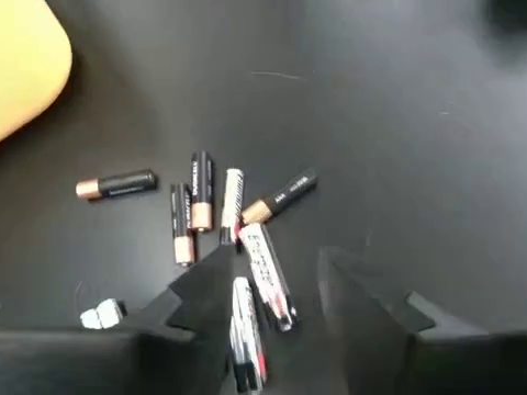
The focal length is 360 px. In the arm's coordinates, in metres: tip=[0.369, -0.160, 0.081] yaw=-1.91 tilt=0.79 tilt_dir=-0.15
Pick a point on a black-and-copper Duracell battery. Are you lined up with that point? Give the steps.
Black-and-copper Duracell battery: at (202, 165)
Spot straight below the gripper: (292, 298)
Offset right in the image ~ -0.044 m
Offset up in the image ~ 0.069 m
Image right, in the arm's axes = (cos(yaw), sin(yaw)) = (cos(-1.91), sin(-1.91)) = (-0.333, -0.943)
Image up, in the arm's axes = (-sin(yaw), cos(yaw)) = (0.943, -0.333)
Move = offset right * image right + offset up * image up = -0.044 * (-0.333, -0.943) + 0.069 * (0.943, -0.333) = (0.080, 0.019) m
Target = tip + move = (0.369, -0.160) + (0.080, 0.019) = (0.449, -0.141) m
Distance to move = sqrt(0.080**2 + 0.019**2) = 0.082 m
Lined up (within 0.02 m)? 0.082 >= 0.02, so no
